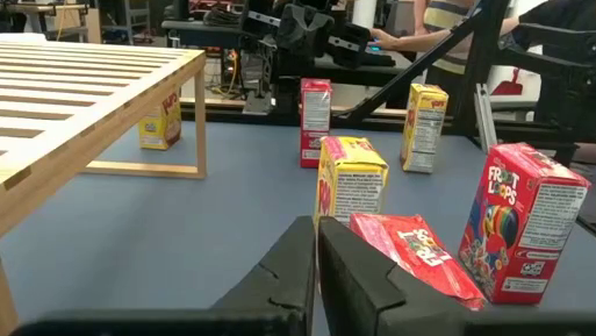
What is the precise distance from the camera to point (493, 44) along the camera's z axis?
2.318 ft

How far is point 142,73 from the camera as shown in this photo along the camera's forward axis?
307 millimetres

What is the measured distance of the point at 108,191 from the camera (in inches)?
18.20

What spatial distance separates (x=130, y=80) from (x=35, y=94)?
0.228 feet

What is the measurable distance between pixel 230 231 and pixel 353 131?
0.405 metres

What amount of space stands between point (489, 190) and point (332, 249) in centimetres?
31.1

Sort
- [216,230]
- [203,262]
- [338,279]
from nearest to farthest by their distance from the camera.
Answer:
[338,279], [203,262], [216,230]

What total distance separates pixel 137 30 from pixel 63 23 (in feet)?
2.824

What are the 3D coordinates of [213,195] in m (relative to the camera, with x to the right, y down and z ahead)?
(-0.108, 0.035, 0.474)

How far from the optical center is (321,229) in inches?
3.77

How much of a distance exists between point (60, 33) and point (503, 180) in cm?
492.1

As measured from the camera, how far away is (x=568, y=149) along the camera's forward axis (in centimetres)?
79.1

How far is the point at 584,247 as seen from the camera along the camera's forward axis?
432mm

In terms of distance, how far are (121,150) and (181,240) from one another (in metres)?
0.268

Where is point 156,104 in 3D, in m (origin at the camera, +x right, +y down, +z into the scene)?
(-0.109, -0.049, 0.284)

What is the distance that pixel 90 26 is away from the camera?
15.064ft

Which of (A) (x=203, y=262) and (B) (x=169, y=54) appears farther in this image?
(B) (x=169, y=54)

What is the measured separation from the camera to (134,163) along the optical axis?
541 millimetres

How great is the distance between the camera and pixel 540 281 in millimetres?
324

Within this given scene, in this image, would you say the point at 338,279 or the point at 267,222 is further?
the point at 267,222

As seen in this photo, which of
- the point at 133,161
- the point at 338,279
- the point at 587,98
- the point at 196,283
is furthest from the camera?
the point at 587,98

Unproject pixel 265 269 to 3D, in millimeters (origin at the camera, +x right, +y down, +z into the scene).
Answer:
(-6, 19, 72)

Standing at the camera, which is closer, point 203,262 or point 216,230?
point 203,262
